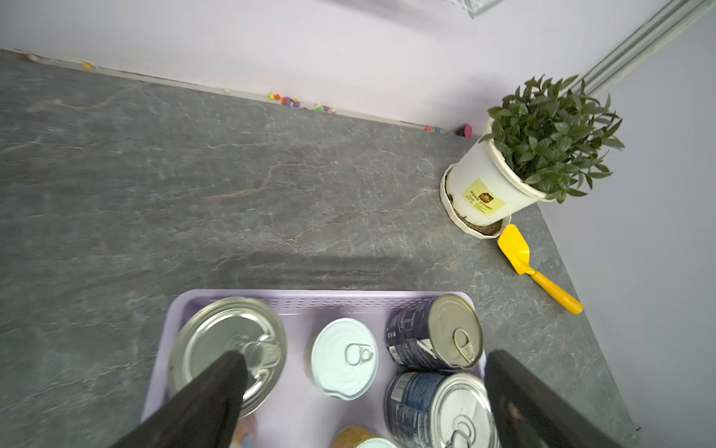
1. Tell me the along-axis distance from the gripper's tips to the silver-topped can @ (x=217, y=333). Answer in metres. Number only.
0.083
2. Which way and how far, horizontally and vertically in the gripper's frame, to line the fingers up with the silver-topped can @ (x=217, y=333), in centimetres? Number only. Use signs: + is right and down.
[-11.9, 8.3]
